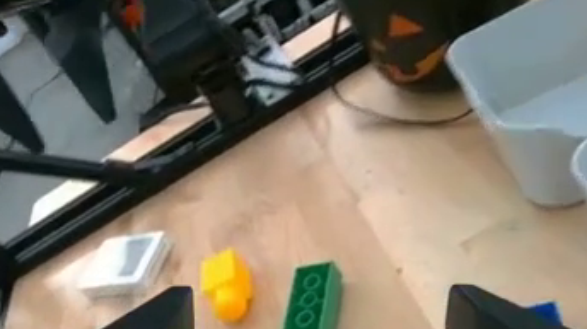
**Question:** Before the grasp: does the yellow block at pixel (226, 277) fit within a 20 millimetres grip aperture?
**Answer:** No.

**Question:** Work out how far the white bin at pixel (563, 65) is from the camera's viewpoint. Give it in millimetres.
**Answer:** 434 millimetres or so.

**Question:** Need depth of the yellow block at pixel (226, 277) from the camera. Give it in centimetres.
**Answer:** About 44.7 centimetres from the camera.

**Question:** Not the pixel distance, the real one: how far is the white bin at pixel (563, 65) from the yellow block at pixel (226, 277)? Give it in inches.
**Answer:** It's about 12.5 inches.

